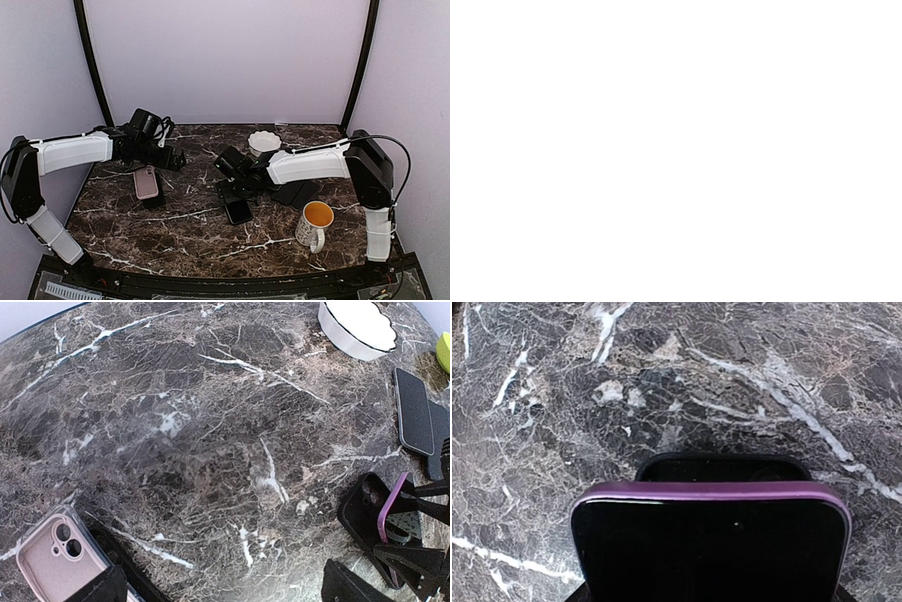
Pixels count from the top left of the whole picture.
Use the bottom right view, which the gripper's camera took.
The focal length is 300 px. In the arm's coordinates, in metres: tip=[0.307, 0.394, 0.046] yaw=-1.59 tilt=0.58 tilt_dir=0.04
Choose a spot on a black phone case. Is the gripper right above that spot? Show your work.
Black phone case: at (720, 465)
Going straight down, the gripper lands at: (710, 594)
Error right in the image ≈ 0.004 m
Error up in the image ≈ 0.047 m
Image right, in the arm's axes = (cos(yaw), sin(yaw)) = (cos(-1.59), sin(-1.59)) = (-0.019, -1.000)
Image up, in the arm's axes = (-sin(yaw), cos(yaw)) = (1.000, -0.019)
Move = error right * image right + error up * image up = 0.004 * (-0.019, -1.000) + 0.047 * (1.000, -0.019) = (0.047, -0.005) m
Goal = tip + move = (0.307, 0.394) + (0.047, -0.005) = (0.354, 0.389) m
Length of the move = sqrt(0.047^2 + (-0.005)^2) = 0.047 m
Lined up (within 0.02 m)? 0.047 >= 0.02, so no
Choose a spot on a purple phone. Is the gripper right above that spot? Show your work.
Purple phone: at (708, 564)
Going straight down, the gripper lands at: (710, 594)
Error right in the image ≈ 0.001 m
Error up in the image ≈ 0.019 m
Image right, in the arm's axes = (cos(yaw), sin(yaw)) = (cos(-1.59), sin(-1.59)) = (-0.019, -1.000)
Image up, in the arm's axes = (-sin(yaw), cos(yaw)) = (1.000, -0.019)
Move = error right * image right + error up * image up = 0.001 * (-0.019, -1.000) + 0.019 * (1.000, -0.019) = (0.019, -0.001) m
Goal = tip + move = (0.307, 0.394) + (0.019, -0.001) = (0.326, 0.393) m
Length of the move = sqrt(0.019^2 + (-0.001)^2) = 0.019 m
Lined up (within 0.02 m)? 0.019 < 0.02, so yes
